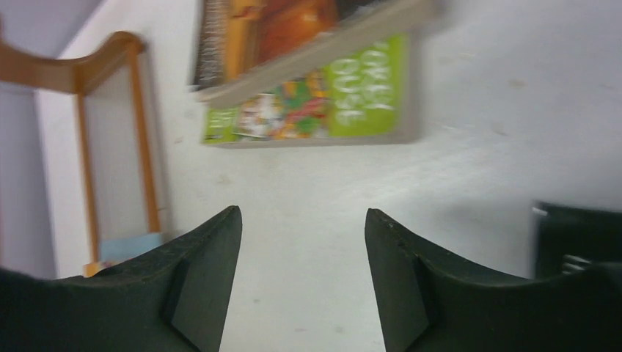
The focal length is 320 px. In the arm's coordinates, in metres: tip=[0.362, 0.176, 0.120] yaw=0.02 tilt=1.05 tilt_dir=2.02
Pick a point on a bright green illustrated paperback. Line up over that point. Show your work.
Bright green illustrated paperback: at (337, 103)
Where the gripper would land: (391, 203)
Gap right in the image: about -0.030 m
Gap up in the image: about 0.076 m
Image right, in the arm's axes = (cos(yaw), sin(yaw)) = (cos(0.02), sin(0.02)) = (1.000, 0.020)
Image up, in the arm's axes = (-sin(yaw), cos(yaw)) = (-0.020, 1.000)
Move = gap right * image right + gap up * image up = -0.030 * (1.000, 0.020) + 0.076 * (-0.020, 1.000) = (-0.032, 0.075) m
New position = tip + move = (0.362, 0.176) + (-0.032, 0.075) = (0.330, 0.251) m
Distance to move = sqrt((-0.032)^2 + 0.075^2) = 0.082 m
Lined up to begin with (within 0.02 m)? 0.082 >= 0.02, so no
